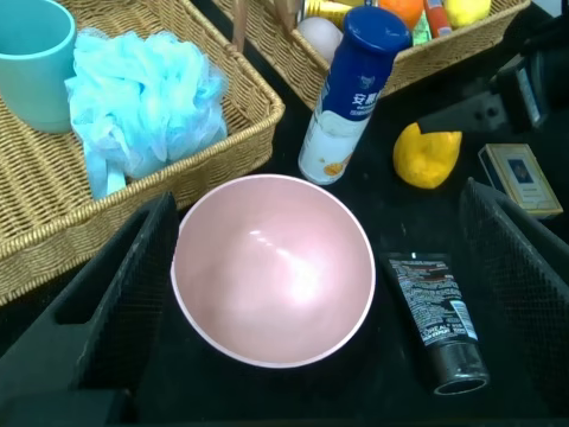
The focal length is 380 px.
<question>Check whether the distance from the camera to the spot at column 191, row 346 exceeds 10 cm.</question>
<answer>yes</answer>
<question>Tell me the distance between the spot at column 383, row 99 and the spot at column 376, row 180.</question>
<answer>About 13.3 cm.</answer>
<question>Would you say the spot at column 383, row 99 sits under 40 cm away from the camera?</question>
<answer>no</answer>
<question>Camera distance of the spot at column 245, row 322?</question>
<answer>Approximately 30.7 cm.</answer>
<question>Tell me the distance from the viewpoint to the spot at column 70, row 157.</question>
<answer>I'd say 36.2 cm.</answer>
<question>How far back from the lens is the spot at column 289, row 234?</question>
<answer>It's roughly 34.1 cm from the lens.</answer>
